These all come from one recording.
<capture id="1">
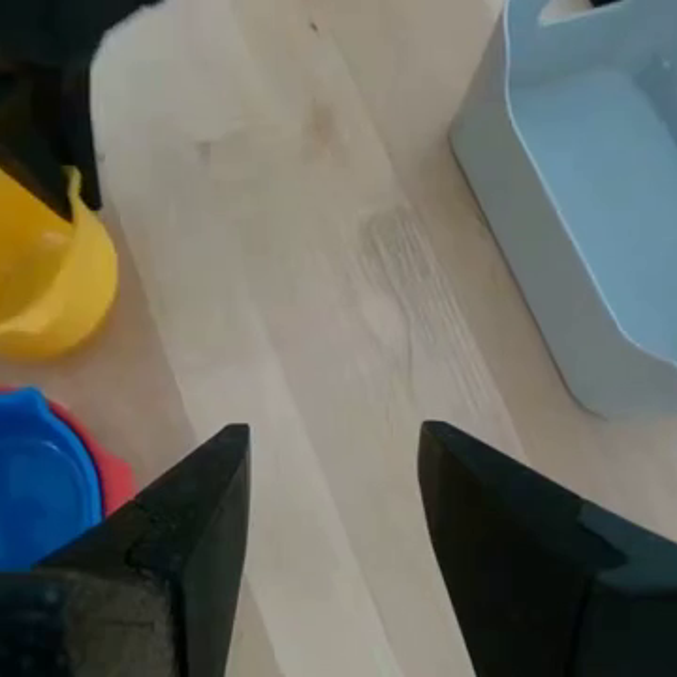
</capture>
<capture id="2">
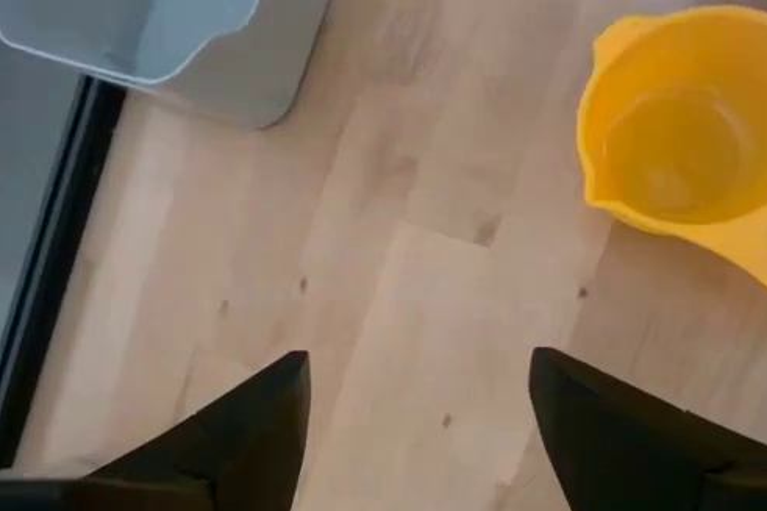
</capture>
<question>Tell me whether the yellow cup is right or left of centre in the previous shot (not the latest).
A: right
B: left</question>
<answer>B</answer>
